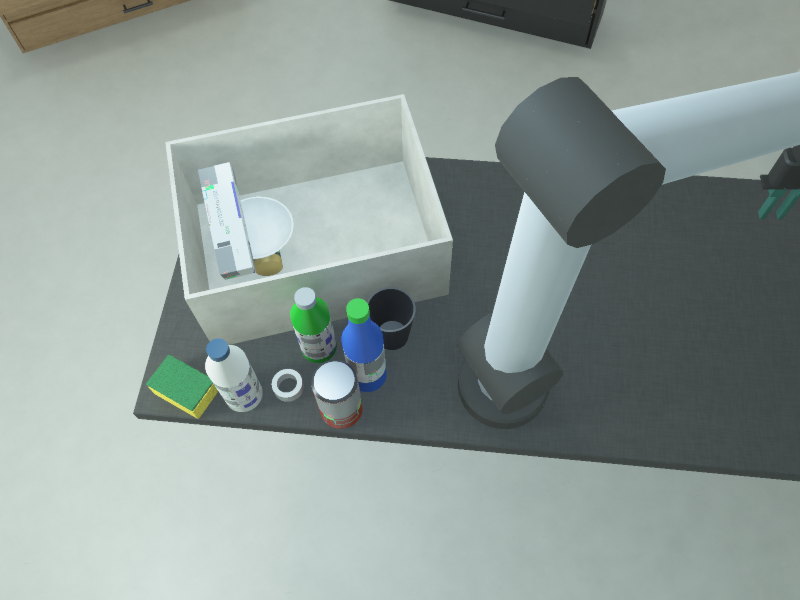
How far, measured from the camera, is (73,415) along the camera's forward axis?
1883mm

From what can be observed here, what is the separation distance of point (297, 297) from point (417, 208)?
366 millimetres

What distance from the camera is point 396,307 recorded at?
118.9cm

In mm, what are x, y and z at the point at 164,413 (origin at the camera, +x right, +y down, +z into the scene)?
(-370, 179, 1160)

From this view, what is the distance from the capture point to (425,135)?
229.0 centimetres

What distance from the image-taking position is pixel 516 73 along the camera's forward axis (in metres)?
2.40

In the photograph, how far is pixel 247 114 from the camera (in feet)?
7.70

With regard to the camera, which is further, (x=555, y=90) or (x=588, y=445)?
(x=588, y=445)

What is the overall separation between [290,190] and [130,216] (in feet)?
3.31

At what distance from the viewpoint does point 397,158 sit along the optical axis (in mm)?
1370

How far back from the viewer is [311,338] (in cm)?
111.1

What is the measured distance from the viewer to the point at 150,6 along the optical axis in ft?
8.34

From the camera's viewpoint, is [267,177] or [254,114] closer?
[267,177]

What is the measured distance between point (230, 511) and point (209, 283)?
0.73 meters

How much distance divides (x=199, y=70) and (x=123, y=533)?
4.875 ft

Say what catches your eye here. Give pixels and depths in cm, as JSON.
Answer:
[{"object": "cup", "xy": [392, 315], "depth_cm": 121.0}, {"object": "bottle", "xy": [313, 326], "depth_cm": 108.4}]

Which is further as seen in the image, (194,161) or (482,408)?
(194,161)

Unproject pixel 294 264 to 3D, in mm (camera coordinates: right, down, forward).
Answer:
(-183, -62, 1280)
